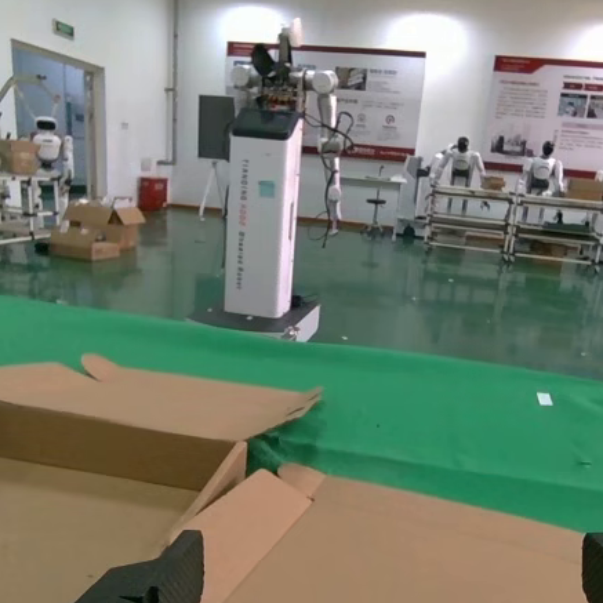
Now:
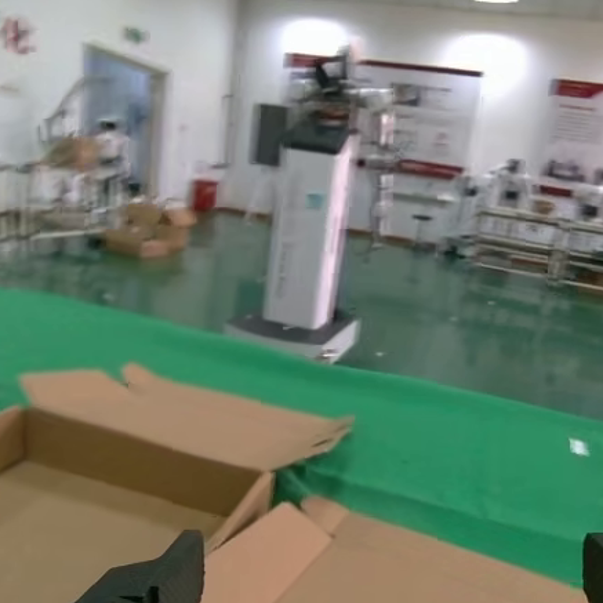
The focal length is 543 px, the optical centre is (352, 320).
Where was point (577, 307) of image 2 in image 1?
[533, 278]
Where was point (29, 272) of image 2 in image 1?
out of view
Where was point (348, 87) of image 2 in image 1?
[293, 70]
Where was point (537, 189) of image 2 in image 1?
[487, 166]
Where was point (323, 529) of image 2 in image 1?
[303, 493]
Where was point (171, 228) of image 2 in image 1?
[122, 227]
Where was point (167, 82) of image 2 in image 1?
[104, 77]
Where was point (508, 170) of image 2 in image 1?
[458, 149]
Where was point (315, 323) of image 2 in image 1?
[277, 311]
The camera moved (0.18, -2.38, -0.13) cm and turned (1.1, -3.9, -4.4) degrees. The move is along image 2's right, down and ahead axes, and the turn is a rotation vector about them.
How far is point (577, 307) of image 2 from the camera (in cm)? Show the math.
Same point in image 1: (533, 278)
Lens distortion: small
Without the rotation = (533, 278) rotated by (-1.1, 3.9, 4.4) degrees = (577, 303)
Shift in y = 303 - 307 = -4 px, too small to triangulate
Estimated depth ~ 501.2 cm
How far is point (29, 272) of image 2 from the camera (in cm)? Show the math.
Same point in image 1: out of view, so can't triangulate
Estimated depth ~ 395.3 cm
